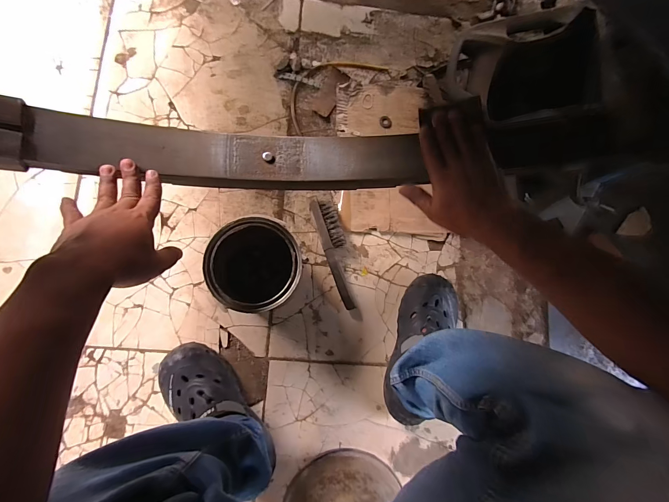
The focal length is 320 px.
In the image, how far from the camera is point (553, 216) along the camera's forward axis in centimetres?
67.6

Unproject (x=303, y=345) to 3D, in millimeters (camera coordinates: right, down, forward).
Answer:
(-62, 188, 631)

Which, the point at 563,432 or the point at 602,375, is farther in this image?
the point at 602,375

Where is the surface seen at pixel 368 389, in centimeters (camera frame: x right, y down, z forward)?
(6.6, 27.3, 62.5)

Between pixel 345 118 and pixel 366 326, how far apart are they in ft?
1.474

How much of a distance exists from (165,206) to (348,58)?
514 mm

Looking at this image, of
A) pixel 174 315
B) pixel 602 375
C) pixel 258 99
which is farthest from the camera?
pixel 258 99

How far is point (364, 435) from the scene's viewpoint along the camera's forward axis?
609 mm

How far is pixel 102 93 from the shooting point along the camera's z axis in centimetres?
65.9

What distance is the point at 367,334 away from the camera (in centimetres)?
64.5

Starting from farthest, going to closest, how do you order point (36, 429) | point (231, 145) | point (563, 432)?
point (231, 145), point (563, 432), point (36, 429)

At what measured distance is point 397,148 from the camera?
426 mm

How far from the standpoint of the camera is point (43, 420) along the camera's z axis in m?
0.200

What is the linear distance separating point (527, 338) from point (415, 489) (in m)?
0.447

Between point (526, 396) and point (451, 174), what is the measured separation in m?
0.250

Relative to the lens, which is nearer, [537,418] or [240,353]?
[537,418]

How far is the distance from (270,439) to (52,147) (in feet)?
1.783

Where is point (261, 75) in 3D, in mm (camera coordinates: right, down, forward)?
(-161, -386, 698)

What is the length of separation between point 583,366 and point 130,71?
2.959ft

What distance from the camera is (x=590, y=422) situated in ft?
0.792

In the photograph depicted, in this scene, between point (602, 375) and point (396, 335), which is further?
point (396, 335)

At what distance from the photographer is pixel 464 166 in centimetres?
38.9

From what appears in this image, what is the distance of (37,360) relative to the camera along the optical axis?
206 millimetres
